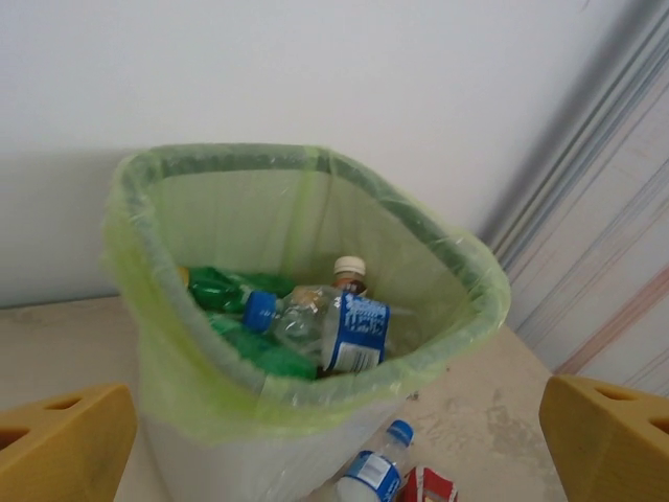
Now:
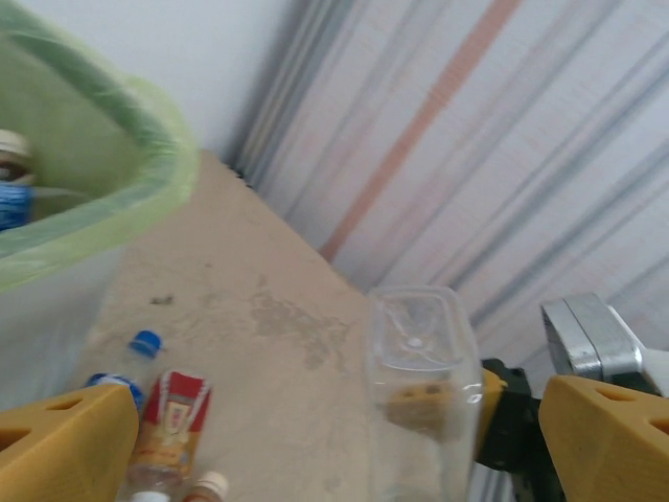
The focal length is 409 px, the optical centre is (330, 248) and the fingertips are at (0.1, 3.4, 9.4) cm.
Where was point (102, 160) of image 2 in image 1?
[427, 288]
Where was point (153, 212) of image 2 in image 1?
[484, 341]
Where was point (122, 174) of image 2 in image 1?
[447, 302]
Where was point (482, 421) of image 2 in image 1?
out of view
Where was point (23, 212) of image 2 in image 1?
[384, 325]
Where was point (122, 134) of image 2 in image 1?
[449, 272]
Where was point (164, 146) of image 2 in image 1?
[487, 288]
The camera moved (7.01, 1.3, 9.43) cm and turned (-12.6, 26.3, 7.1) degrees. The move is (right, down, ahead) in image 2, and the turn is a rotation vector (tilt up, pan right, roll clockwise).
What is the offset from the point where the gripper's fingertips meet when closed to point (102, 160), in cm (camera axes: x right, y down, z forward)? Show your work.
Same point in image 1: (427, 288)
Lens distortion: small
With the camera's turn undone = (427, 288) rotated by (12.6, -26.3, -7.1) degrees = (234, 196)
Disparity in x = 234 - 102 = 132 px
Pixels from centre = 234 - 330 = -96 px
Depth = (focal length * move right - pixels from centre * move ahead) / disparity = (409 * 7.01 - (-96) * 9.43) / 132 = (2867.09 - (-905.28)) / 132 = 3772.37 / 132 = 28.6 cm
Right of the camera ~ -16.1 cm
Down from the camera ~ -6.2 cm
Offset = (right, down, depth) - fingertips = (-16.1, -6.2, 28.6) - (0.1, 3.4, 9.4) = (-16.2, -9.6, 19.2) cm
Between the fingers? no
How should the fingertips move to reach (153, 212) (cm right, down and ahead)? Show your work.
Same point in image 1: (484, 341)
Lens distortion: small
With the camera's turn undone = (484, 341) rotated by (12.6, -26.3, -7.1) degrees = (292, 239)
Disparity in x = 292 - 153 = 139 px
Pixels from centre = 292 - 330 = -38 px
Depth = (focal length * move right - pixels from centre * move ahead) / disparity = (409 * 7.01 - (-38) * 9.43) / 139 = (2867.09 - (-358.34)) / 139 = 3225.43 / 139 = 23.2 cm
Right of the camera = (x - centre x) * depth / focal length = (153 - 330) * 23.2 / 409 = -10.0 cm
Down from the camera = (y - centre y) * depth / focal length = (212 - 248) * 23.2 / 409 = -2.0 cm
Offset = (right, down, depth) - fingertips = (-10.0, -2.0, 23.2) - (0.1, 3.4, 9.4) = (-10.1, -5.4, 13.8) cm
Between the fingers? no
